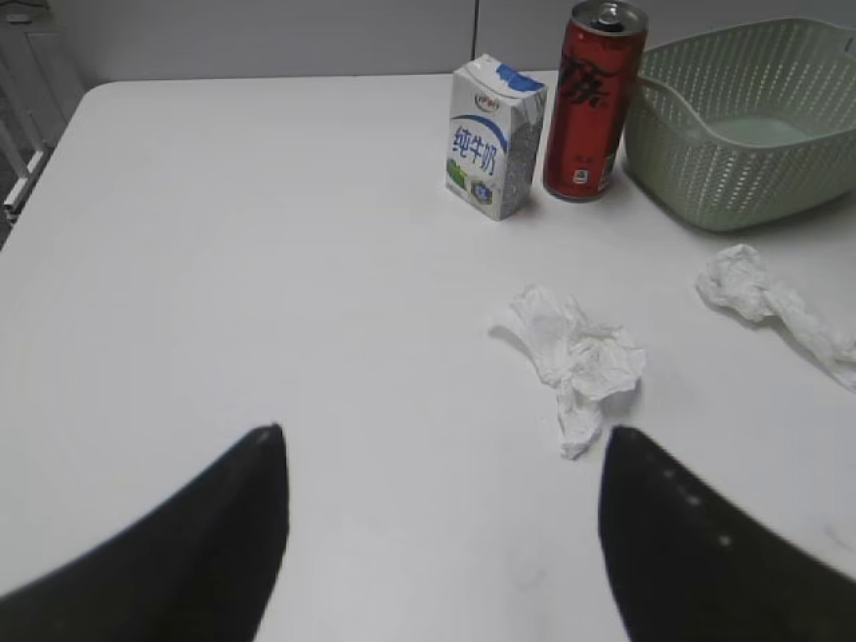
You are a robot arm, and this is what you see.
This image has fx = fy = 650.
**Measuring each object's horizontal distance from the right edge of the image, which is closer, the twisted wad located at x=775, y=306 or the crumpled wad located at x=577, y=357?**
the twisted wad

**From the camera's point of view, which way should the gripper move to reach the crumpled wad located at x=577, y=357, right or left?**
right

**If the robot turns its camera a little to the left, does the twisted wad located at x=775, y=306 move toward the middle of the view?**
no

